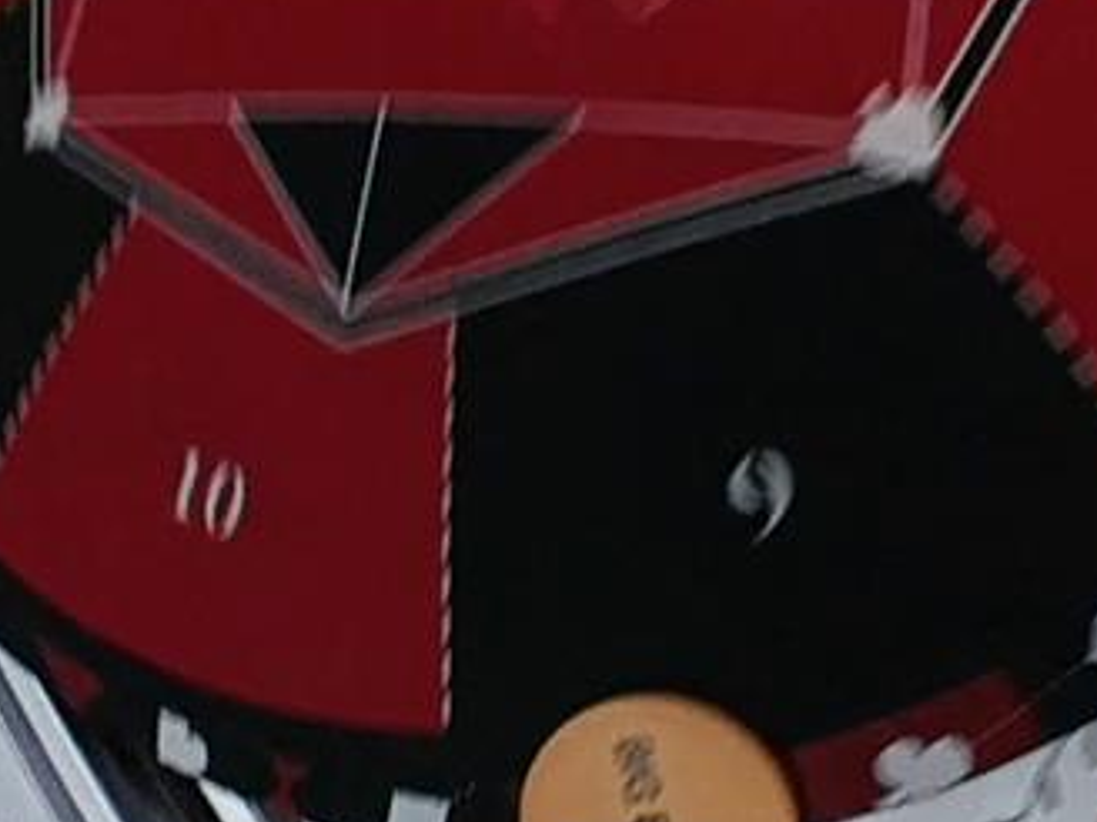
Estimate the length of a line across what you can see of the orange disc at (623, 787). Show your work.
True size ≈ 4.6 cm
Opposite edges: (531, 777), (793, 808)
Size in pixels = √((793 - 531)² + (808 - 777)²) = 264 px
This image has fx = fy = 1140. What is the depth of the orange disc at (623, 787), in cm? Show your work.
Depth = focal length · true size / size in pixels = 1140 · 4.6 / 264 = 19.9 cm
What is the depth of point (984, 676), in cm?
18.1
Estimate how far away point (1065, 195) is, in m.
0.182
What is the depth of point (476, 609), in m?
0.204
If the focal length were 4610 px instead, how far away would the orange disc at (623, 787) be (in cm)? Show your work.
Depth = focal length · true size / size in pixels = 4610 · 4.6 / 264 = 80.3 cm
